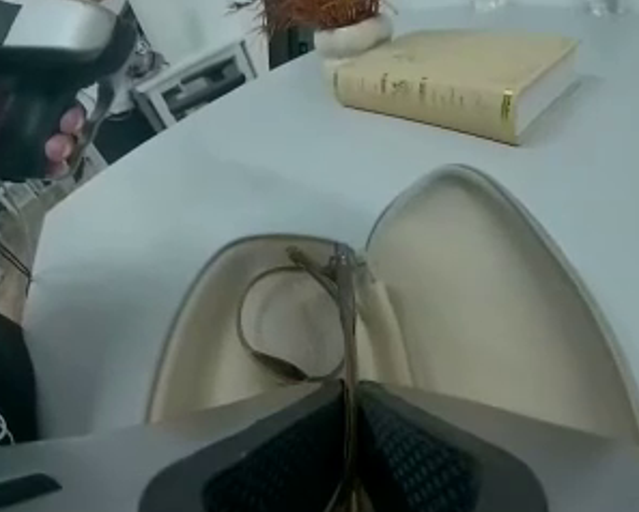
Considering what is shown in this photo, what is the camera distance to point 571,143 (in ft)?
0.630

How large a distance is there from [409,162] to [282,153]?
142 millimetres

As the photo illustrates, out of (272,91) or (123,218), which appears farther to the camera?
(272,91)

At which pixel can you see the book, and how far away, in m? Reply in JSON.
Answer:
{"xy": [450, 82], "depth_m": 0.226}

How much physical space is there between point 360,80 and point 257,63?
1.575 meters

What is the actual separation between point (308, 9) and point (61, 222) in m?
0.463

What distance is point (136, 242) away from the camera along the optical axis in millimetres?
303

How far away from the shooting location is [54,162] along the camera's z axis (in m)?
0.138

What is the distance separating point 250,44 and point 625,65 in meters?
1.691

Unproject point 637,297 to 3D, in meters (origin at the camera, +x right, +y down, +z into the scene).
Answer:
(0.146, 0.023, 0.110)

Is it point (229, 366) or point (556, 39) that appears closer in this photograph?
point (229, 366)

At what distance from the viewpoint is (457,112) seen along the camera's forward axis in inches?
9.21

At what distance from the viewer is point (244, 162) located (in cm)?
34.3

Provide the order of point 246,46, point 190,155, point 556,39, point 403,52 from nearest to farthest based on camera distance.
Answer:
point 556,39, point 403,52, point 190,155, point 246,46

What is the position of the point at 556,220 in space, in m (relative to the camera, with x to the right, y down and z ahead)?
(0.134, -0.019, 0.156)

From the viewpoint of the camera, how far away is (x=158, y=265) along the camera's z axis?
0.262 m

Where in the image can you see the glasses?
(345,353)

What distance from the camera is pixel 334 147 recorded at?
29.7 cm

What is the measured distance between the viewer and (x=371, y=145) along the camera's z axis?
27.9 cm
